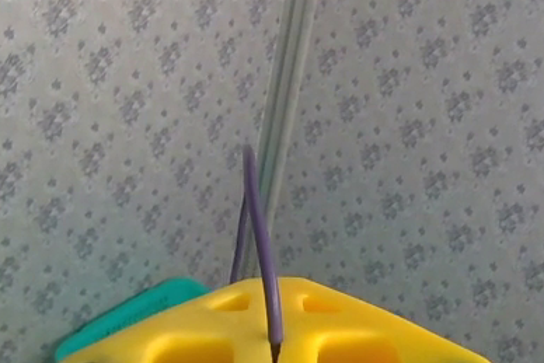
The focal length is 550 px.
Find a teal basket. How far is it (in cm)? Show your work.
Pixel: (177, 290)
Edge pixels: (56, 347), (197, 281)
Size in pixels = √((197 - 56)² + (347 - 281)²) = 156 px
True size ≈ 24.1 cm
Distance = focal length × true size / size in pixels = 550 × 24.1 / 156 = 85.0 cm
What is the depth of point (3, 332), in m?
0.706
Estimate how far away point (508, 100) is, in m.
0.758
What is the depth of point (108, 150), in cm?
74.3
